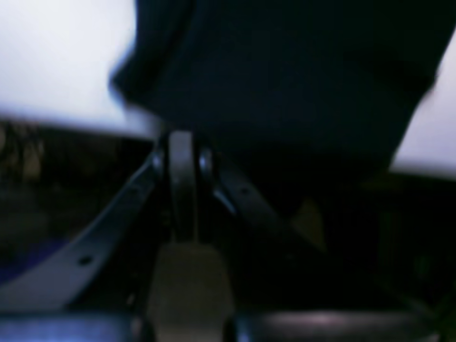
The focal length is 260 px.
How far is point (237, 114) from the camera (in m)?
0.178
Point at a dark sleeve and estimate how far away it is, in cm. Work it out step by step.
Location: (290, 71)
Edges: (116, 91), (428, 91)
Size in the image = 428 − 116 = 312 px
Real size ≈ 22.1 cm
Distance from the camera = focal length × real size ÷ size in the image = 260 × 22.1 ÷ 312 = 18.4 cm
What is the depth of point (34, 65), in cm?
16.7
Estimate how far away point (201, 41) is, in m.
0.177
